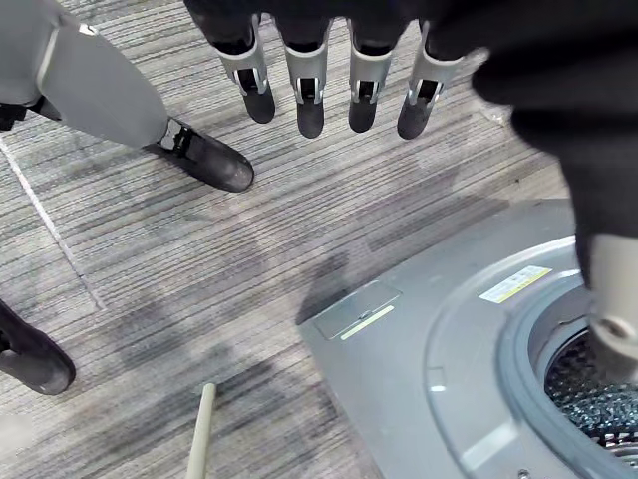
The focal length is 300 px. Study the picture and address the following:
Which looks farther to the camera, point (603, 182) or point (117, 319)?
point (117, 319)

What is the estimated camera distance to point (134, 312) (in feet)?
1.619

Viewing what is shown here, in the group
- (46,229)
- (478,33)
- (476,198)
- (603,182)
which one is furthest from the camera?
(476,198)

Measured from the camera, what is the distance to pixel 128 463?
20.04 inches

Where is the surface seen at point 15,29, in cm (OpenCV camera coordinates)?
(-20.0, -13.9, 18.7)

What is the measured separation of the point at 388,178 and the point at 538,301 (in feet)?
1.145

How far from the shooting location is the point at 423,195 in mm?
619

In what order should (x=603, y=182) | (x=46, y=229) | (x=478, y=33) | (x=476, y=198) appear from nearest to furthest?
(x=478, y=33), (x=603, y=182), (x=46, y=229), (x=476, y=198)

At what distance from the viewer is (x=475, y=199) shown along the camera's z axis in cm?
66.1

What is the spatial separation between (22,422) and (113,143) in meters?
0.466

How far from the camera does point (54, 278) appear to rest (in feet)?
1.524

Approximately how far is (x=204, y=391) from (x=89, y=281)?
0.257 metres

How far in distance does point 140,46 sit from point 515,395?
646mm

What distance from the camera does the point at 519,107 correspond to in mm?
83

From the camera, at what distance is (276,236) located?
0.538 meters

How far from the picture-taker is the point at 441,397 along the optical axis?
0.265 m

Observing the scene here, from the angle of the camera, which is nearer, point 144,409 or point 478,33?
point 478,33

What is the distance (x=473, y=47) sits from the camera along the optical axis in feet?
0.211

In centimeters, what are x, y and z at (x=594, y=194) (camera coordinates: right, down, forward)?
(8.0, -1.6, 9.0)

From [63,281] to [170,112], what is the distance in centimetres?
31.3

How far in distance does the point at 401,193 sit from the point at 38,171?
0.599 metres

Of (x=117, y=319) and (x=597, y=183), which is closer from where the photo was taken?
(x=597, y=183)

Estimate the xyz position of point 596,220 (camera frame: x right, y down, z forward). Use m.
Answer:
(0.086, -0.009, 0.097)
